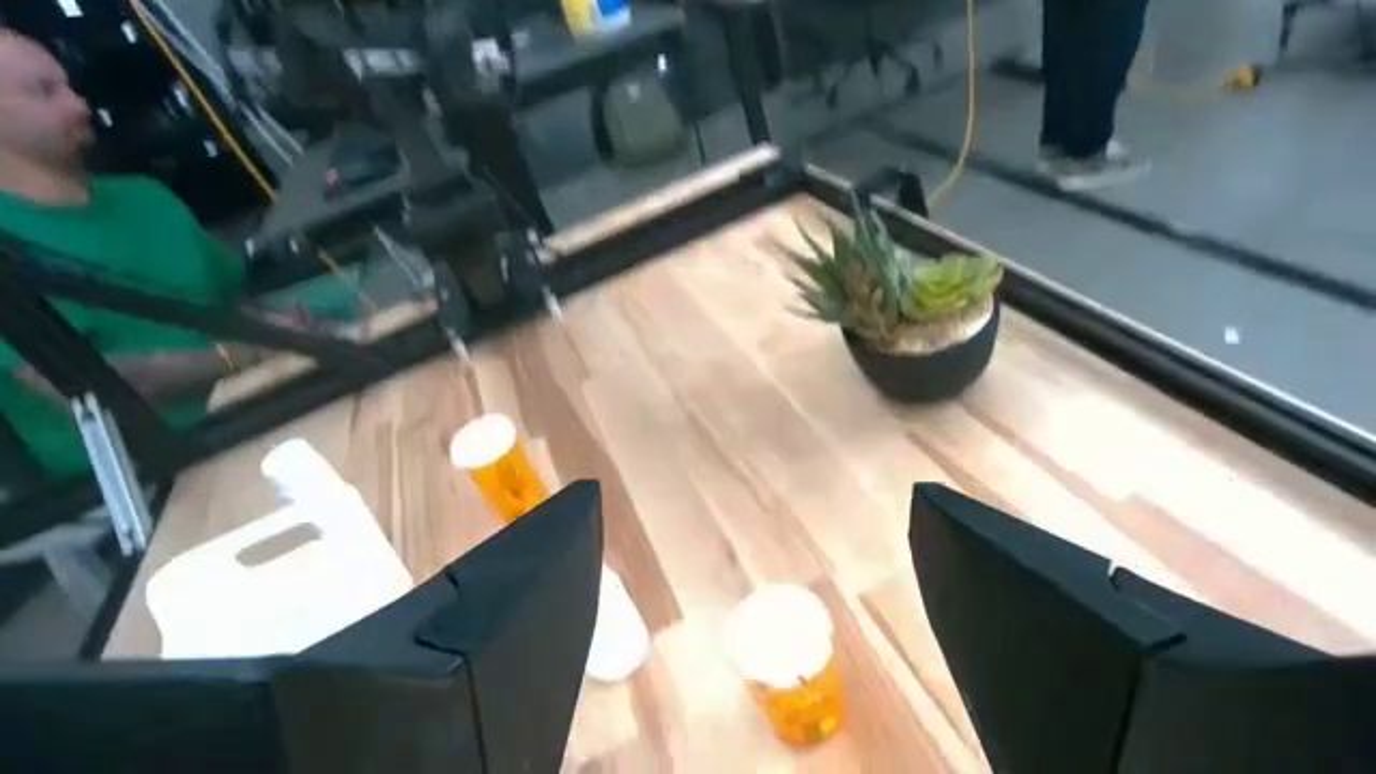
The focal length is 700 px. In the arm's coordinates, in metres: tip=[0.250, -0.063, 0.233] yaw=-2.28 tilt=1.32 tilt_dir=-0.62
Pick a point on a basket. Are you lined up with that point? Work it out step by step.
Basket: at (282, 562)
Where the gripper would land if lowered straight down: below the image
Offset right in the image ≈ -0.349 m
Offset up in the image ≈ 0.215 m
Image right, in the arm's axes = (cos(yaw), sin(yaw)) = (cos(-2.28), sin(-2.28)) = (-0.651, -0.759)
Image up, in the arm's axes = (-sin(yaw), cos(yaw)) = (0.759, -0.651)
Move = offset right * image right + offset up * image up = -0.349 * (-0.651, -0.759) + 0.215 * (0.759, -0.651) = (0.390, 0.125) m
Goal = tip + move = (0.250, -0.063) + (0.390, 0.125) = (0.640, 0.062) m
Distance to move = sqrt(0.390^2 + 0.125^2) = 0.410 m
Lined up (within 0.02 m)? 0.410 >= 0.02, so no
